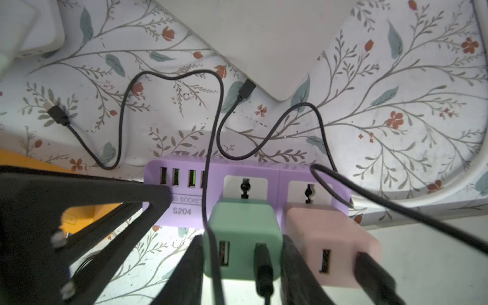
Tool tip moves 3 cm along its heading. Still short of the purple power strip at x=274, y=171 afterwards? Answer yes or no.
yes

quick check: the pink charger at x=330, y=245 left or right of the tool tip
Right, judging by the image.

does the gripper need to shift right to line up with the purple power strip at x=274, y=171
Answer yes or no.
yes

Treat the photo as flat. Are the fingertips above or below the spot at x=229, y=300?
In the photo, the fingertips are above the spot at x=229, y=300.

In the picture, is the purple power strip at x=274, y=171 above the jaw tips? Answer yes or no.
Yes.

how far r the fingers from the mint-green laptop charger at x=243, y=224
Close to 1.4 cm.

